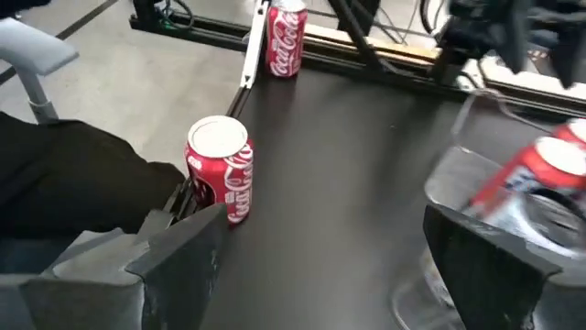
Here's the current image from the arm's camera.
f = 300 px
The along-axis distance from the fingertips to the red soda can located at (x=548, y=164) works out to 20.4 cm.
The off-center distance of the red soda can located at (x=548, y=164) from the gripper centerline is 26.1 cm to the right.
The axial distance from the jaws to the red Coca-Cola can located at (x=218, y=149) is 16.3 cm.
